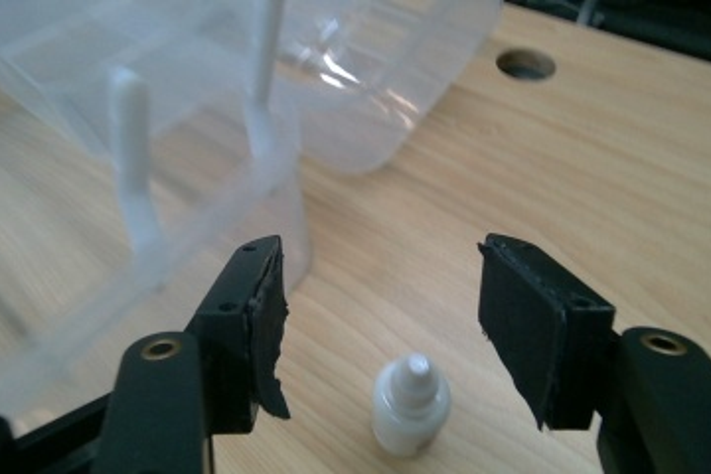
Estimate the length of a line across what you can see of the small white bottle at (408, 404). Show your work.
Real size ≈ 2.8 cm
Opposite edges: (374, 404), (449, 404)
Size in pixels = 449 - 374 = 75 px
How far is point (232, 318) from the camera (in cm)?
7.0
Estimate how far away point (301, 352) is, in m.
0.227
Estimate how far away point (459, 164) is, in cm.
30.1
